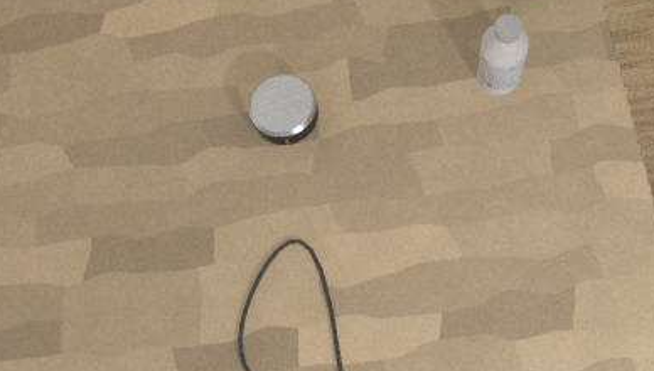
### Distance of the spot at 324,280 from the lens? A rough figure will do.
Roughly 96 cm

### Is the separation between the bottle at pixel 503,56 and the camera under 220 cm? Return a boolean.
True

### distance from camera to the spot at 639,93? A rough figure will do.
Roughly 191 cm

### Find the depth of the can at pixel 284,110. A rough figure will do.
Roughly 101 cm

